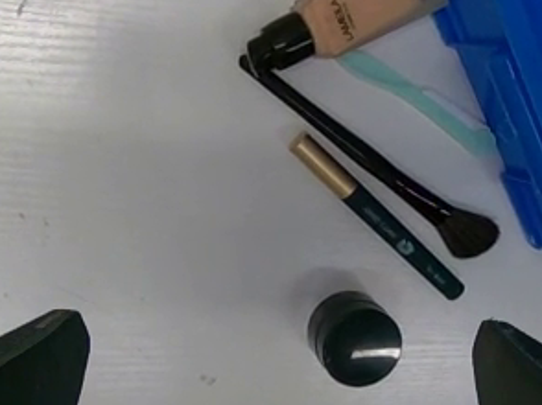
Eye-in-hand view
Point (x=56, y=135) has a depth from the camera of 35.8 cm.
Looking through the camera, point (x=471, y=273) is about 41.9 cm away.
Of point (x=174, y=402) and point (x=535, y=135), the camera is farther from point (x=174, y=402).
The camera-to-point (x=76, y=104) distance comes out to 35.7 cm.
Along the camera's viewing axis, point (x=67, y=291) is 37.2 cm out.
